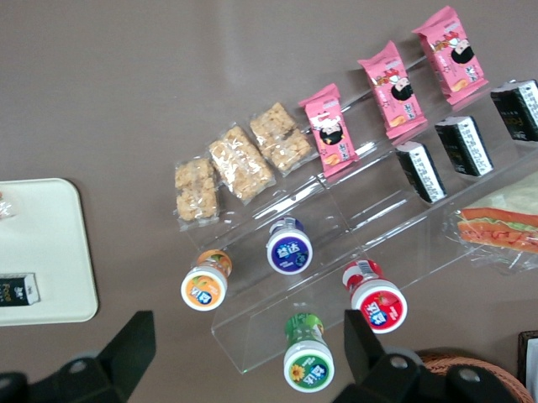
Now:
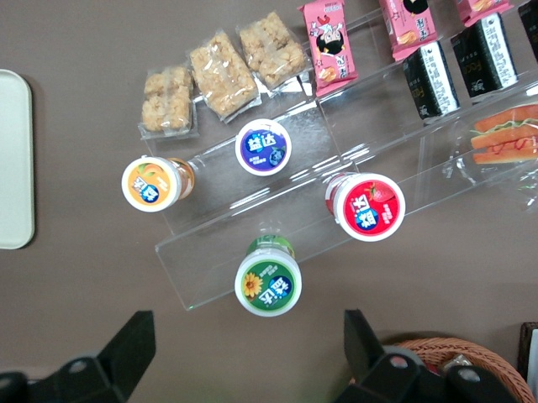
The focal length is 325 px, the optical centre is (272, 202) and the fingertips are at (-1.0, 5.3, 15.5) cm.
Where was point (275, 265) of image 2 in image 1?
[312, 357]
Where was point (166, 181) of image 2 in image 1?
[216, 288]
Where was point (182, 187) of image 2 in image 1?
[227, 283]
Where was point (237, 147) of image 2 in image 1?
[269, 254]
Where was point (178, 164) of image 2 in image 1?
[218, 259]
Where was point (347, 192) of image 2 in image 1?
[362, 300]
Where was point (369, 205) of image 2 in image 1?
[379, 308]
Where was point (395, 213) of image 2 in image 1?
[400, 312]
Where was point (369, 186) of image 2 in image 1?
[378, 295]
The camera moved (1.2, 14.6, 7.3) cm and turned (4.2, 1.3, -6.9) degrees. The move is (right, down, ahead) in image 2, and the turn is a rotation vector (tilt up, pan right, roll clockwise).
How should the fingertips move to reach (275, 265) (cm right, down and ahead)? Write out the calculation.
In image 1: (312, 357)
Lens distortion: small
Without the rotation = (312, 357) rotated by (-4.2, -1.3, 6.9) degrees = (285, 390)
Parallax in y = 390 - 265 = 125 px
Pixels from centre = 390 - 202 = 188 px
Depth = (focal length * move down - pixels from centre * move ahead) / parallax = (325 * 14.6 - 188 * 7.3) / 125 = (4745 - 1372.4) / 125 = 3372.6 / 125 = 27.0 cm
Right of the camera = (x - centre x) * depth / focal length = (275 - 272) * 27.0 / 325 = 0.2 cm
Down from the camera = (y - centre y) * depth / focal length = (265 - 202) * 27.0 / 325 = 5.2 cm
Offset = (right, down, depth) - fingertips = (0.2, 5.2, 27.0) - (-1.0, 5.3, 15.5) = (1.2, -0.1, 11.5) cm
Would the fingertips close on that exact spot? no
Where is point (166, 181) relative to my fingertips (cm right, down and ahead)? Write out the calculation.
In image 1: (216, 288)
Lens distortion: small
Without the rotation = (216, 288) rotated by (-4.2, -1.3, 6.9) degrees = (195, 306)
Parallax in y = 306 - 181 = 125 px
Pixels from centre = 306 - 202 = 104 px
Depth = (focal length * move down - pixels from centre * move ahead) / parallax = (325 * 14.6 - 104 * 7.3) / 125 = (4745 - 759.2) / 125 = 3985.8 / 125 = 31.9 cm
Right of the camera = (x - centre x) * depth / focal length = (166 - 272) * 31.9 / 325 = -10.4 cm
Down from the camera = (y - centre y) * depth / focal length = (181 - 202) * 31.9 / 325 = -2.1 cm
Offset = (right, down, depth) - fingertips = (-10.4, -2.1, 31.9) - (-1.0, 5.3, 15.5) = (-9.4, -7.4, 16.4) cm
Would the fingertips close on that exact spot? no
